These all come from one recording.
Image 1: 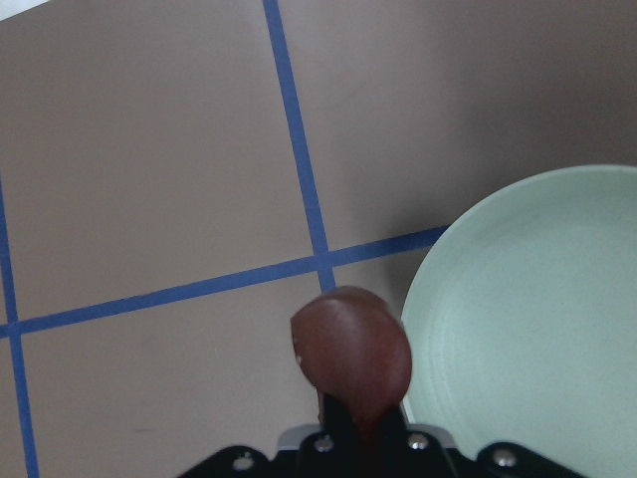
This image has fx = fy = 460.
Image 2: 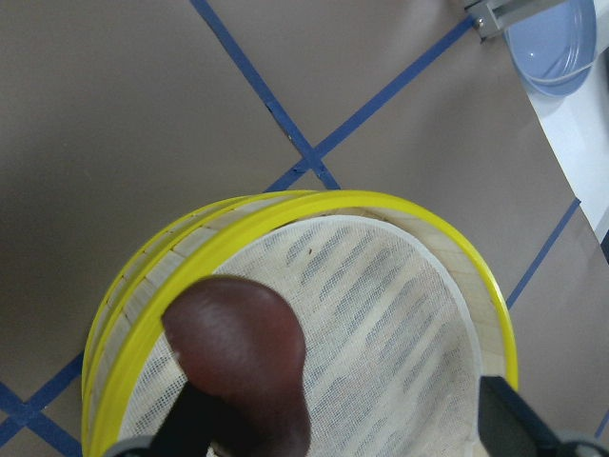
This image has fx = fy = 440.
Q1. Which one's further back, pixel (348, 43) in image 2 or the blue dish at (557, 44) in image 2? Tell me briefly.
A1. The blue dish at (557, 44) in image 2, by depth.

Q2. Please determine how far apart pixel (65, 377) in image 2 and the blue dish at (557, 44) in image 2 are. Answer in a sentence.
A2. That's roughly 58.8 centimeters.

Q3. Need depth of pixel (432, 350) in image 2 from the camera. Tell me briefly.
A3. Around 27.1 centimeters.

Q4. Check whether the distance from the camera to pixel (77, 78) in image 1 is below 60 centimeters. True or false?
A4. True.

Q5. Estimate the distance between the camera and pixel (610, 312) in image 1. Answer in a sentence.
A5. It's roughly 24.8 centimeters from the lens.

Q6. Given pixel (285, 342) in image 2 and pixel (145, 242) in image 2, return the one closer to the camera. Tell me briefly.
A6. Looks like pixel (285, 342) in image 2.

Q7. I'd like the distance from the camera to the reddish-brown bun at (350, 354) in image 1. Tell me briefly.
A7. Approximately 14.4 centimeters.

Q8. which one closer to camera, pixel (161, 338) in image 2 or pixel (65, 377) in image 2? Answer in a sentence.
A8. Pixel (161, 338) in image 2 is closer.

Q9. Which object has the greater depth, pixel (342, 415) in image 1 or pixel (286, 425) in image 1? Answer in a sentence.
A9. I'd go with pixel (286, 425) in image 1.

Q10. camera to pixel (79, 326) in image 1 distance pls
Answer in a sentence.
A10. I'd estimate 32.6 centimeters.

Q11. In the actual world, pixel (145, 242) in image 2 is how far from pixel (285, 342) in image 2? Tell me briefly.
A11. 16.9 centimeters

